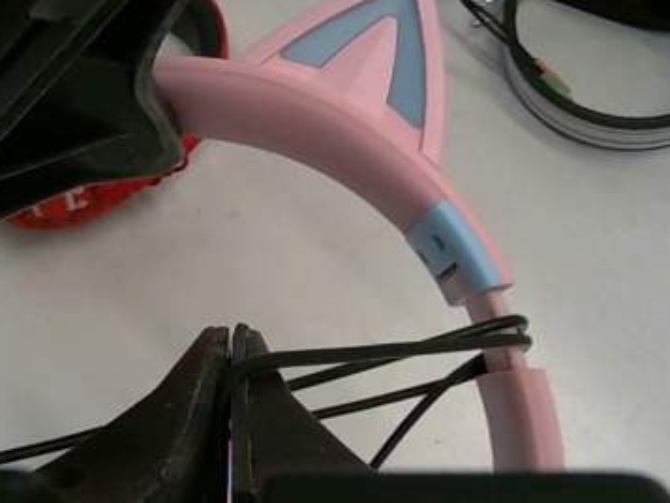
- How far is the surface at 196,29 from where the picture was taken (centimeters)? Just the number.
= 43.1
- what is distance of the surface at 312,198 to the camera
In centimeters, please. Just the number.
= 42.2
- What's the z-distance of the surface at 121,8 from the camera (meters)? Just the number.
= 0.100
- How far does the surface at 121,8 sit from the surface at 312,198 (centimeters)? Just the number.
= 32.2
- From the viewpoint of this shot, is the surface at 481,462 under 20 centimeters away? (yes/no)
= No
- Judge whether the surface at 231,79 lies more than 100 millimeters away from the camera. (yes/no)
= Yes
